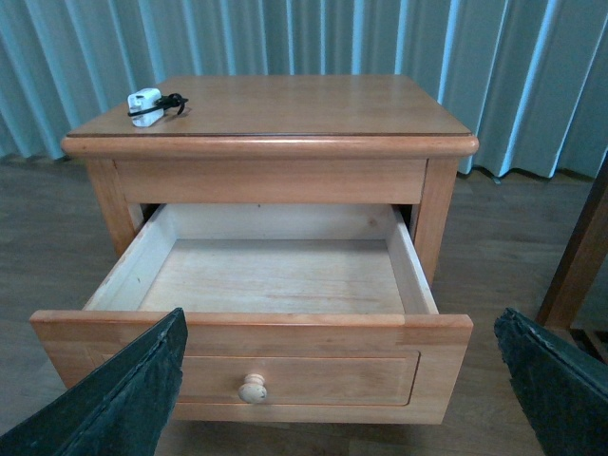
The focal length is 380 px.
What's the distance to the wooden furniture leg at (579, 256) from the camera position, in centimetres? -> Around 66.5 centimetres.
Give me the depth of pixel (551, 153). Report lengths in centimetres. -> Around 142.1 centimetres.
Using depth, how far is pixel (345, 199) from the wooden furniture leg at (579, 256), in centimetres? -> Around 48.5 centimetres.
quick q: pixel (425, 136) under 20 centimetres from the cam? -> No.
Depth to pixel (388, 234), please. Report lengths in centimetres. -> Around 56.7 centimetres.
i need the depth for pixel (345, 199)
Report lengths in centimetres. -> Around 47.2 centimetres.
